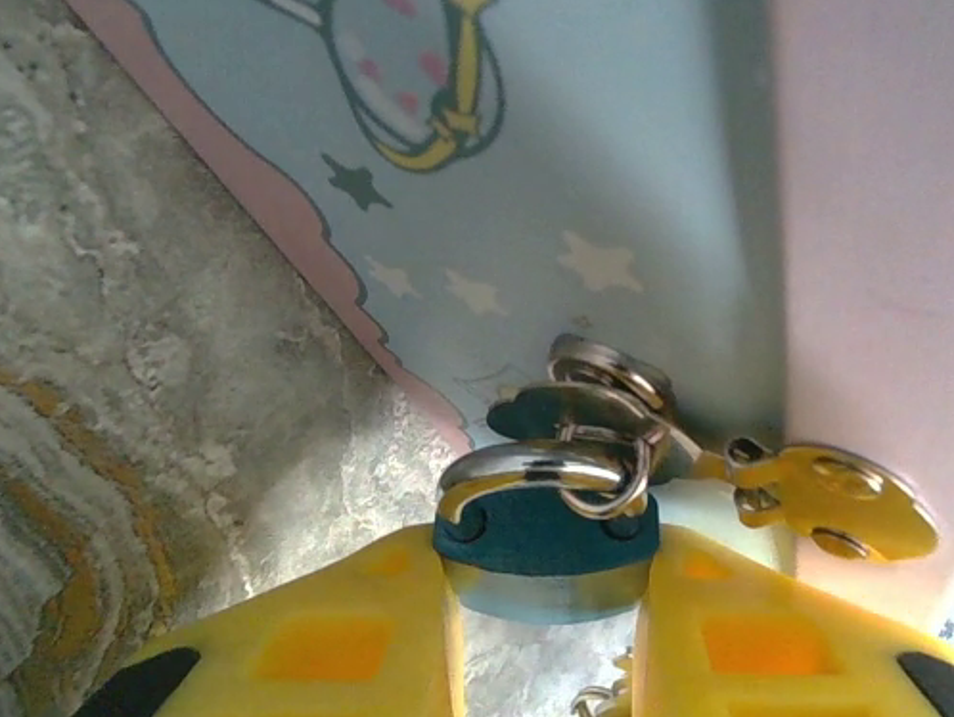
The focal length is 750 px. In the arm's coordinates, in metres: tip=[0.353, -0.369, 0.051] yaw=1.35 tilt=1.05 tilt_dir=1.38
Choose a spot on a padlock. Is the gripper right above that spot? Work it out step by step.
Padlock: at (545, 545)
Going straight down, the gripper lands at: (347, 490)
Gap right in the picture ≈ -0.006 m (as if seen from straight overhead; perspective puts the point's pixel right of the landing spot)
Gap up in the picture ≈ 0.011 m (as if seen from straight overhead; perspective puts the point's pixel below the landing spot)
Picture right, in the arm's axes = (cos(yaw), sin(yaw)) = (cos(1.35), sin(1.35)) = (0.219, 0.976)
Picture up, in the arm's axes = (-sin(yaw), cos(yaw)) = (-0.976, 0.219)
Move = gap right × picture right + gap up × picture up = -0.006 × (0.219, 0.976) + 0.011 × (-0.976, 0.219) = (-0.012, -0.003) m
New position = tip + move = (0.353, -0.369) + (-0.012, -0.003) = (0.341, -0.372) m
Length of the move = √((-0.012)² + (-0.003)²) = 0.012 m
Lined up (within 0.02 m)? 0.012 < 0.02, so yes
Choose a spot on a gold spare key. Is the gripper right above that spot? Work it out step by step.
Gold spare key: at (847, 503)
Going straight down, the gripper lands at: (347, 490)
Gap right in the picture ≈ 0.001 m
Gap up in the picture ≈ 0.024 m
Picture right, in the arm's axes = (cos(yaw), sin(yaw)) = (cos(1.35), sin(1.35)) = (0.219, 0.976)
Picture up, in the arm's axes = (-sin(yaw), cos(yaw)) = (-0.976, 0.219)
Move = gap right × picture right + gap up × picture up = 0.001 × (0.219, 0.976) + 0.024 × (-0.976, 0.219) = (-0.023, 0.006) m
New position = tip + move = (0.353, -0.369) + (-0.023, 0.006) = (0.330, -0.363) m
Length of the move = √((-0.023)² + 0.006²) = 0.024 m
Lined up (within 0.02 m)? 0.024 ≥ 0.02, so no
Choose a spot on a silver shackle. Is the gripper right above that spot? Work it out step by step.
Silver shackle: at (529, 470)
Going straight down, the gripper lands at: (347, 490)
Gap right in the picture ≈ -0.007 m (as if seen from straight overhead; perspective puts the point's pixel right of the landing spot)
Gap up in the picture ≈ 0.022 m
Picture right, in the arm's axes = (cos(yaw), sin(yaw)) = (cos(1.35), sin(1.35)) = (0.219, 0.976)
Picture up, in the arm's axes = (-sin(yaw), cos(yaw)) = (-0.976, 0.219)
Move = gap right × picture right + gap up × picture up = -0.007 × (0.219, 0.976) + 0.022 × (-0.976, 0.219) = (-0.023, -0.002) m
New position = tip + move = (0.353, -0.369) + (-0.023, -0.002) = (0.330, -0.371) m
Length of the move = √((-0.023)² + (-0.002)²) = 0.023 m
Lined up (within 0.02 m)? 0.023 ≥ 0.02, so no
